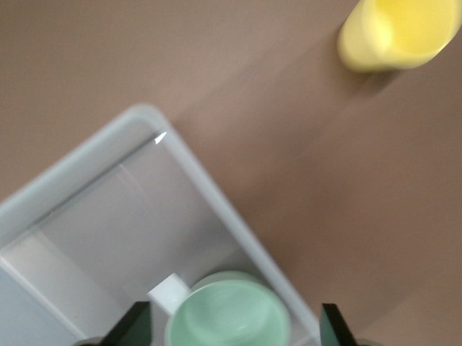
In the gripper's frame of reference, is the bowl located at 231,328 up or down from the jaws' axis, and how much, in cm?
Move the gripper 10.9 cm down.
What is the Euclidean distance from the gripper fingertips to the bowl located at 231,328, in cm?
Around 21.0 cm to the bowl located at 231,328.
